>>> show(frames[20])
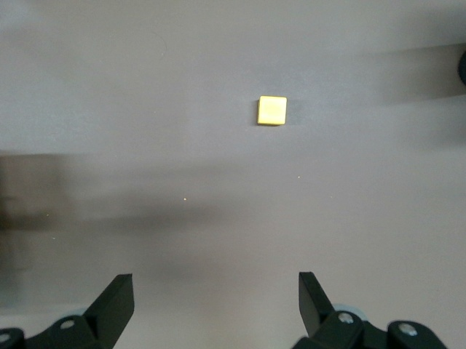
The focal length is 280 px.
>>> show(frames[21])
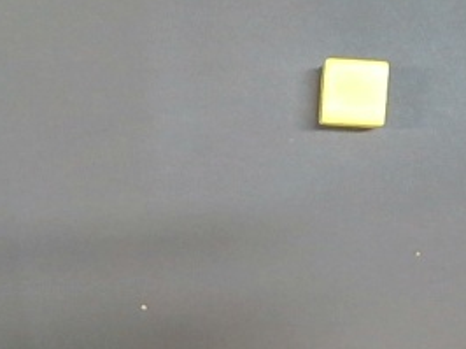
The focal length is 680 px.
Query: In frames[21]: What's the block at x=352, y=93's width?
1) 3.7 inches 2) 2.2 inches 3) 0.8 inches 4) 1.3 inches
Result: 2)
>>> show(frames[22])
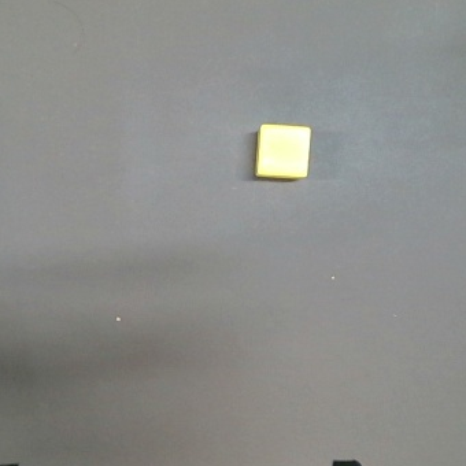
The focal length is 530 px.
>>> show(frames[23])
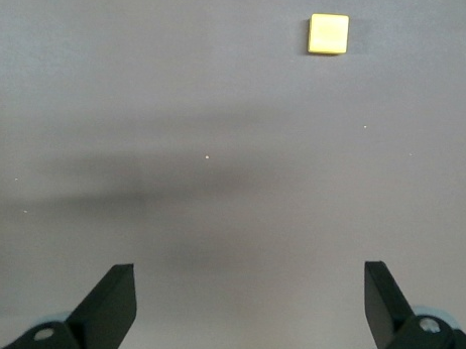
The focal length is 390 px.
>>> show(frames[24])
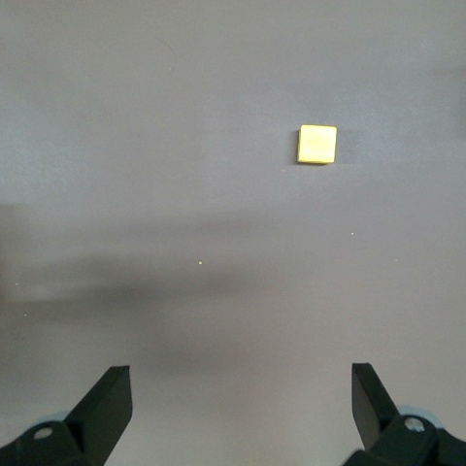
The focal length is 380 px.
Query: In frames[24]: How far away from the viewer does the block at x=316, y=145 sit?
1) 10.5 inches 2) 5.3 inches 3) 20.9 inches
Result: 3)
